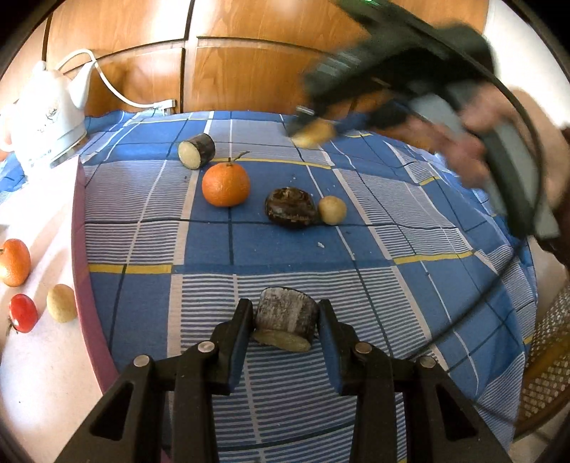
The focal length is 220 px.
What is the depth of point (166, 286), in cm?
12.3
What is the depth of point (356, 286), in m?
0.15
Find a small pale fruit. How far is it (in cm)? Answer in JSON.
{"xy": [331, 206], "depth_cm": 18.4}
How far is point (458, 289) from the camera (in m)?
0.17
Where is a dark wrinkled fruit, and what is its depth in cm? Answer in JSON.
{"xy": [289, 206], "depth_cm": 16.9}
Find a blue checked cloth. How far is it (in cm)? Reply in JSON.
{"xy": [418, 245], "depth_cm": 20.7}
